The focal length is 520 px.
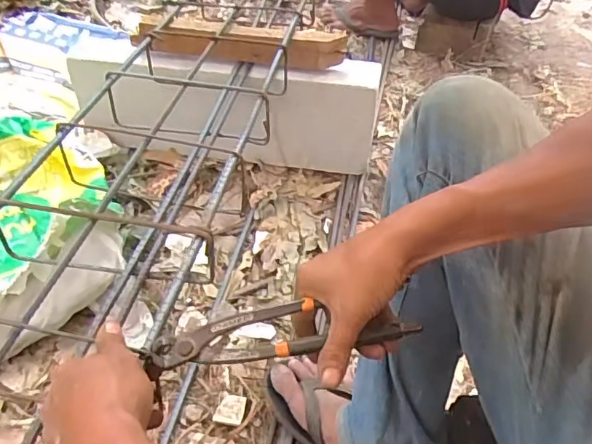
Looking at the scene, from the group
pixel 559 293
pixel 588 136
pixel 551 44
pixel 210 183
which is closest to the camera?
pixel 588 136

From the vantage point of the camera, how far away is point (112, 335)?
1.368 feet

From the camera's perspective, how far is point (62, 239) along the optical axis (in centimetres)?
74.0

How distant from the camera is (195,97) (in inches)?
38.13

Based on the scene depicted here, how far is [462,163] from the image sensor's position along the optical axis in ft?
1.53

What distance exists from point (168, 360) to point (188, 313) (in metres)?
0.38

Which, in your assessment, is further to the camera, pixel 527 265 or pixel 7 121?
pixel 7 121

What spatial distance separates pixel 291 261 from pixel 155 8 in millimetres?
1055

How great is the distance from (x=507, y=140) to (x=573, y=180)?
12.1 cm

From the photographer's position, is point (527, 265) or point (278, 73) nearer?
point (527, 265)

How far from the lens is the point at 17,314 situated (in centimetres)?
69.5

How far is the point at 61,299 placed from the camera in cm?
71.9

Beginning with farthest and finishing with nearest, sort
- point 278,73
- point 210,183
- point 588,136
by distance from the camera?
point 210,183
point 278,73
point 588,136

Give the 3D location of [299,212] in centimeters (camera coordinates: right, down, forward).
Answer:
(0.7, -1.9, 97.1)

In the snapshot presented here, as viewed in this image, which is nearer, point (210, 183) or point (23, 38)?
point (210, 183)

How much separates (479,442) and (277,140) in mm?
653

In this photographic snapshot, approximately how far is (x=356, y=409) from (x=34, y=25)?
1.23 metres

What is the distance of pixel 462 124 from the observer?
0.47 m

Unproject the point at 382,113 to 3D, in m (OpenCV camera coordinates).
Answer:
(0.203, -0.255, 1.207)

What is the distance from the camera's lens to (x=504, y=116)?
47.1 centimetres

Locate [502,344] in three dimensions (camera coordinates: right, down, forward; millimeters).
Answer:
(174, 103, 434)

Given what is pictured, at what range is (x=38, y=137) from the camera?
1.00m

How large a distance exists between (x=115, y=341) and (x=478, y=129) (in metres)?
0.36
